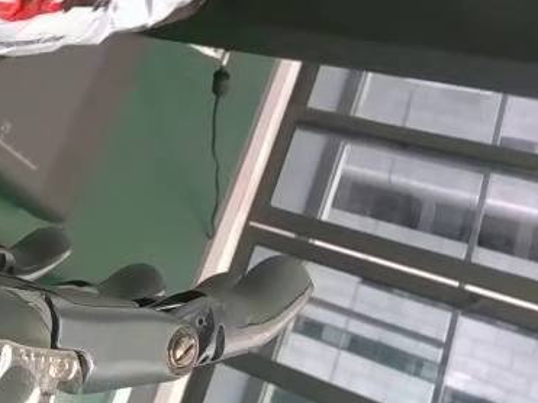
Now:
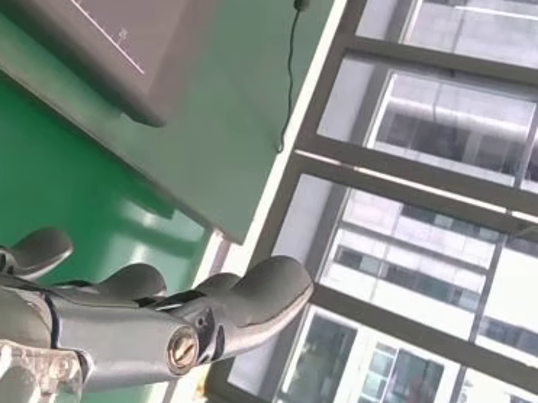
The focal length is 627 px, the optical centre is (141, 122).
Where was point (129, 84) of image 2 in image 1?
[17, 181]
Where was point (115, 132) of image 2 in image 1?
[10, 229]
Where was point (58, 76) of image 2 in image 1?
out of view
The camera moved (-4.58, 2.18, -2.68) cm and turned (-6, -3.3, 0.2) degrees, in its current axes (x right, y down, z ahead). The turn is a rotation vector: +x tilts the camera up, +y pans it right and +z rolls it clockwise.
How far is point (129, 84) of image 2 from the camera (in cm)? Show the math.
Same point in image 1: (17, 181)
Lens distortion: small
With the camera's turn undone = (17, 181) rotated by (6, 3.3, -0.2) degrees = (55, 115)
Shift in x = 55 - 129 = -74 px
Pixels from centre = 55 - 141 = -86 px
Depth = (focal length * move right - pixels from centre * move ahead) / shift = (627 * (-4.58) - (-86) * (-2.68)) / (-74) = (-2871.66 - 230.48) / (-74) = -3102.14 / (-74) = 41.9 cm
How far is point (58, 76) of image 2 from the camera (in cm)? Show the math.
Same point in image 1: out of view, so can't triangulate
Estimated depth ≈ 41.2 cm
